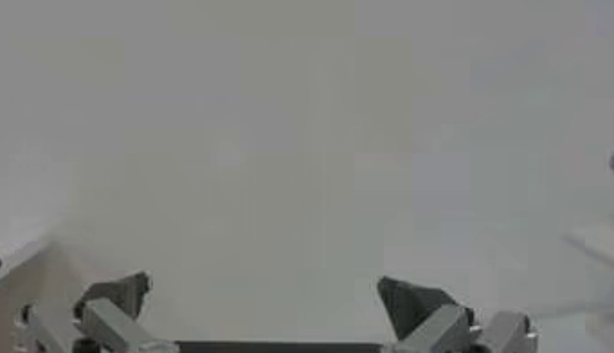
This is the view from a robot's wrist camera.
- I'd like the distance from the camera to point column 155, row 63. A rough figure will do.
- Approx. 25 in
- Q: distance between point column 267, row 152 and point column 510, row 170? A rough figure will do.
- Approx. 10 in
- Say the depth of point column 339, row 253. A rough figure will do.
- Approx. 26 in
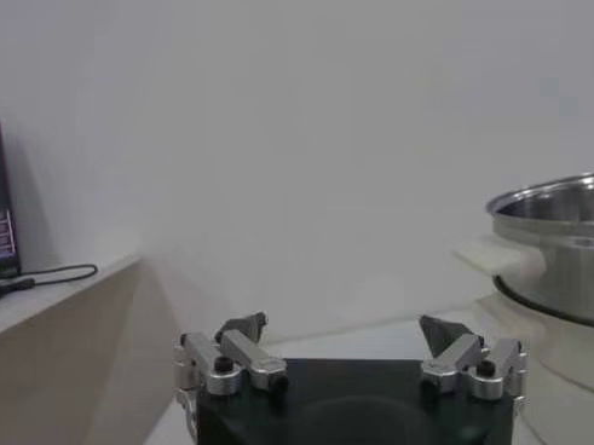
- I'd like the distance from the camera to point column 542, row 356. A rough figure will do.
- Approx. 12 in
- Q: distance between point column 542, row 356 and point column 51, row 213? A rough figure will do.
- Approx. 29 in
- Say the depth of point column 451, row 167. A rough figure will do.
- Approx. 25 in
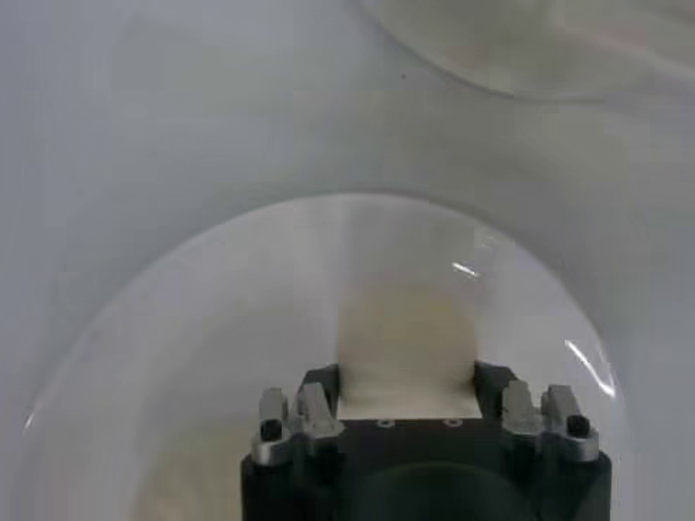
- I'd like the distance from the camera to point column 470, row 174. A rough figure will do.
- Approx. 10 in
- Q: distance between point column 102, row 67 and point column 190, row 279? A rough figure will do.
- Approx. 5 in
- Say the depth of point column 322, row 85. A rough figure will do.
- Approx. 10 in
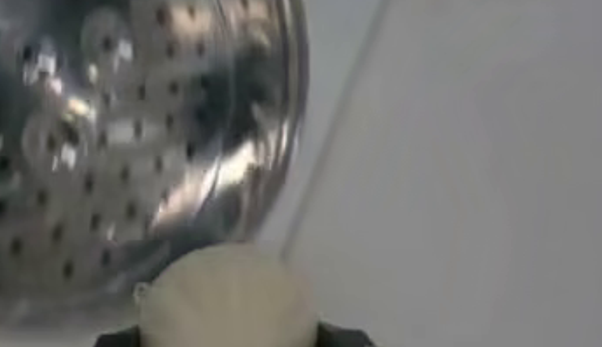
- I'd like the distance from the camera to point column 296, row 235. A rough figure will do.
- Approx. 24 in
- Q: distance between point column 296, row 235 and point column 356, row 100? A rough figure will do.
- Approx. 7 in
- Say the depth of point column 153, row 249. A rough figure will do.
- Approx. 14 in
